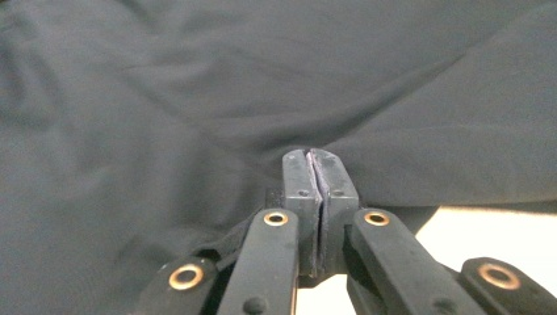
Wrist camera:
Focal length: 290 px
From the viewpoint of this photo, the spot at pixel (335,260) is 80 mm away.
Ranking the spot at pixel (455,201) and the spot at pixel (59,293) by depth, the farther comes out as the spot at pixel (455,201).
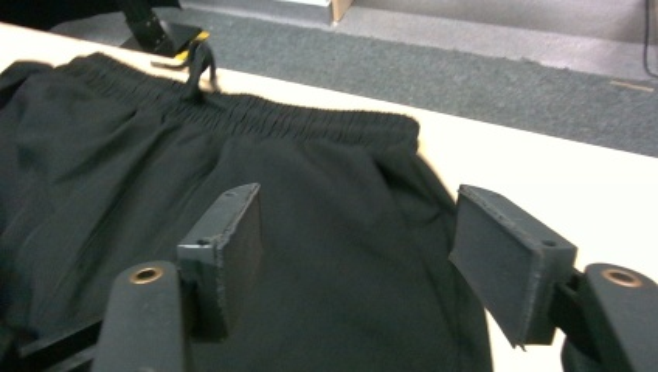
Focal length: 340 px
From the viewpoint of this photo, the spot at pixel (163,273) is 66 mm away.
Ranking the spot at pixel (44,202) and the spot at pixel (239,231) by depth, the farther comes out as the spot at pixel (44,202).
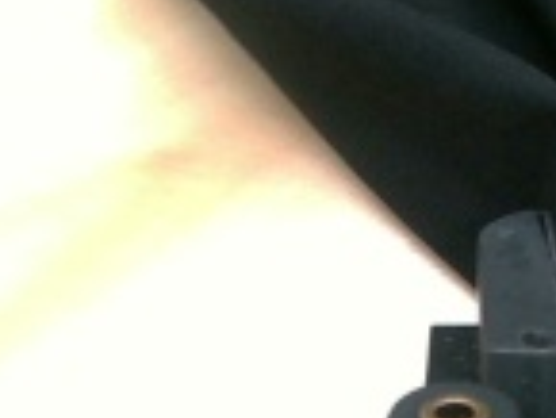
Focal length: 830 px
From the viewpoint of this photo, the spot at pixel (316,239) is 139 mm away.
